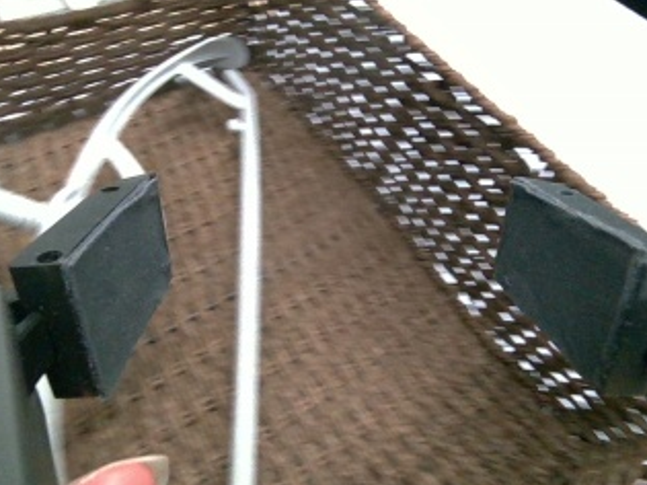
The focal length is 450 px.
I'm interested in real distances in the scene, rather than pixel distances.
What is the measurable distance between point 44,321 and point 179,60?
1.019ft

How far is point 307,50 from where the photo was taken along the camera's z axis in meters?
0.315

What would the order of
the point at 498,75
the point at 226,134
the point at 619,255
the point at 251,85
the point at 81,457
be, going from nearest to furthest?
1. the point at 619,255
2. the point at 81,457
3. the point at 226,134
4. the point at 251,85
5. the point at 498,75

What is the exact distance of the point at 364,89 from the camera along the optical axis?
0.285 metres

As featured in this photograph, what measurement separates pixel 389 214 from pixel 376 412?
0.133 meters

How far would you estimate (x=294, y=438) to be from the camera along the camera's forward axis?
22.0 cm

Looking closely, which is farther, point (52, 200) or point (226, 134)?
point (226, 134)

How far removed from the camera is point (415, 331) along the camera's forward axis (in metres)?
0.268

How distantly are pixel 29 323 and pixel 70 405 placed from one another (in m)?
0.172

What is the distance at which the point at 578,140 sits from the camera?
0.418m

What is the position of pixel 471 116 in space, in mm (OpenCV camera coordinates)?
(74, -64, 227)

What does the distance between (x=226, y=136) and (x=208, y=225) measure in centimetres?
8.0

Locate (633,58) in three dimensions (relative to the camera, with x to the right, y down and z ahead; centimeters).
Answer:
(36.4, -21.6, 53.4)

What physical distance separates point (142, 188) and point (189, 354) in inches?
6.34

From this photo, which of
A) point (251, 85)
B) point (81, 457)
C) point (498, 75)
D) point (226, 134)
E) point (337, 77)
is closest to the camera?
point (81, 457)

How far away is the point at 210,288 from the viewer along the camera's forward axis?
0.839 ft

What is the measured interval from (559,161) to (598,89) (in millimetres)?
356

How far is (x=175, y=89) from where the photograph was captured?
13.34 inches

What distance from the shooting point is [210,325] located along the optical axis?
0.797 ft

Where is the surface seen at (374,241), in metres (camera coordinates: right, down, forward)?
(0.034, -0.001, 0.299)

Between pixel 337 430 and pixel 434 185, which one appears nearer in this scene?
pixel 337 430

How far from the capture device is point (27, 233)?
0.821 ft

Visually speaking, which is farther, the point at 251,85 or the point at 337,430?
the point at 251,85
